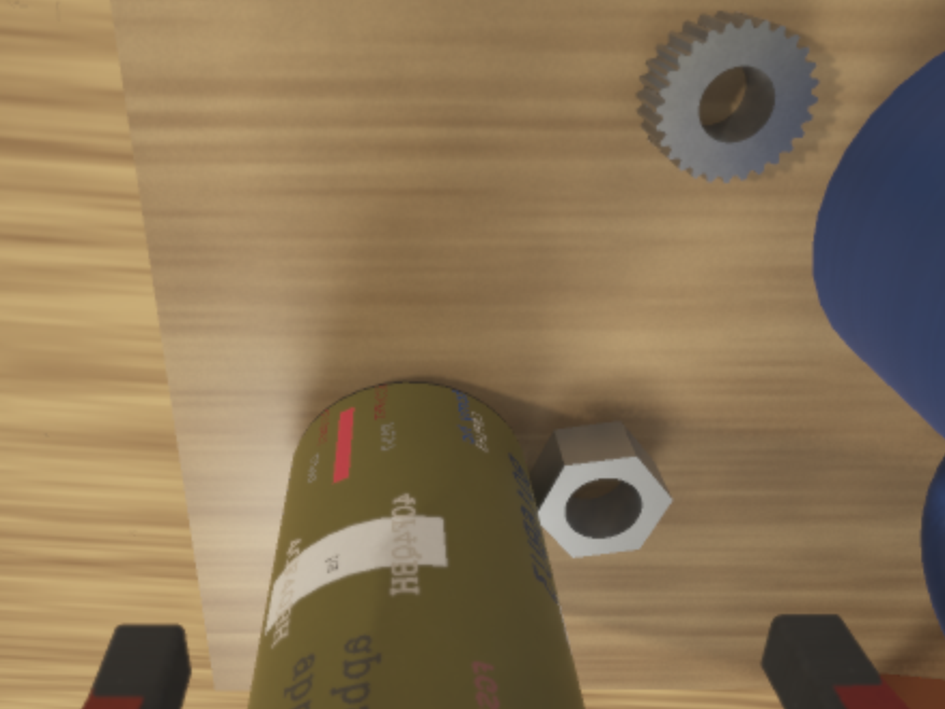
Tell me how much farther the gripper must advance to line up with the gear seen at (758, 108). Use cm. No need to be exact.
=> 8 centimeters.
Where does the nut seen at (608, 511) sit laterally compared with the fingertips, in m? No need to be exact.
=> Right by 0.04 meters.
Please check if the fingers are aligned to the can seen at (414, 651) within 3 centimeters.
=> Yes.
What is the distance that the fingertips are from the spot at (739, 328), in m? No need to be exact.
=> 0.11 meters.
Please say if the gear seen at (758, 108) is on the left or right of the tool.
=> Right.
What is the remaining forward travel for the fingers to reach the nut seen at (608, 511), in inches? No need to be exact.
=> 3 inches.
